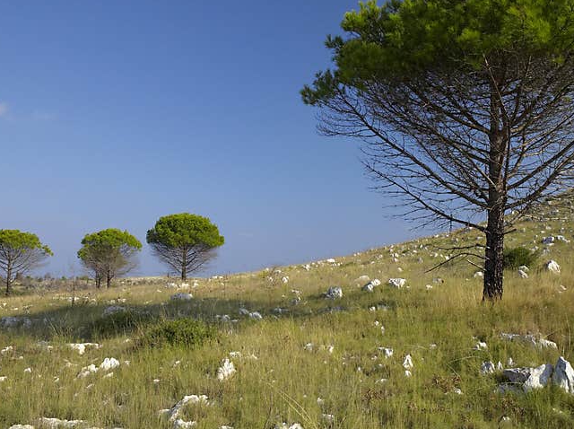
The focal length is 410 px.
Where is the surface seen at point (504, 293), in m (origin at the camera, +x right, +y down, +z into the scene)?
(4.73, 1.71, 8.54)

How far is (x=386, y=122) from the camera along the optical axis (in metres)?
9.20

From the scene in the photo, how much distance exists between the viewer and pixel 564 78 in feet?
25.7

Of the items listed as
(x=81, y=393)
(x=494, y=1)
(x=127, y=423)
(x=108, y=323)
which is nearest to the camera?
(x=127, y=423)

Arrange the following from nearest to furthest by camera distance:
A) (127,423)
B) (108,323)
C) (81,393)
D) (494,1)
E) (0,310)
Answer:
(127,423) < (81,393) < (494,1) < (108,323) < (0,310)

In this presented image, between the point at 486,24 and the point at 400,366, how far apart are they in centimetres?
613

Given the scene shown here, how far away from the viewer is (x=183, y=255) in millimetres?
36649

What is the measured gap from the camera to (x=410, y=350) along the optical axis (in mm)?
6033

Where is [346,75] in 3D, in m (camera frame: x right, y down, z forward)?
(1.29, -2.96, 8.72)

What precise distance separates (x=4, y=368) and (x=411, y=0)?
31.9 ft

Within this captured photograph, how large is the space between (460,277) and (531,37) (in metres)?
8.49

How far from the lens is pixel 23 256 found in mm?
34953

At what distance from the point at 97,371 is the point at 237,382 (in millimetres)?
2186

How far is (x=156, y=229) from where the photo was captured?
36.7 metres

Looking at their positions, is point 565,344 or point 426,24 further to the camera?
point 426,24

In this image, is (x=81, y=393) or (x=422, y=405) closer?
(x=422, y=405)

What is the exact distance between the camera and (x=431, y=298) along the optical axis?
9.13 metres

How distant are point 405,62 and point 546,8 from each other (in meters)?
2.61

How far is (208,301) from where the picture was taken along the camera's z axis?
12.7 meters

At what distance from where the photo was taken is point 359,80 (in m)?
9.00

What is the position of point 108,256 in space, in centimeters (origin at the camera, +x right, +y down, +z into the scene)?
(-1496, 355, 3647)

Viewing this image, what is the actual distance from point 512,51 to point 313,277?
39.2 ft

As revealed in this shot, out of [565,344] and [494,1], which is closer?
[565,344]
